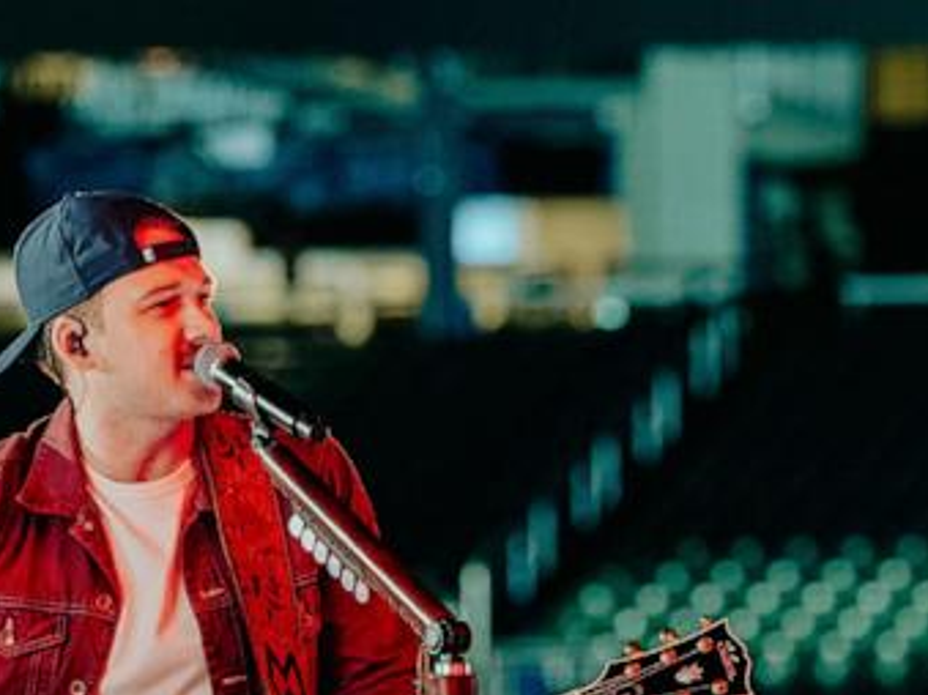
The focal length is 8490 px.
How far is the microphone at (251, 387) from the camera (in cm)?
778.5
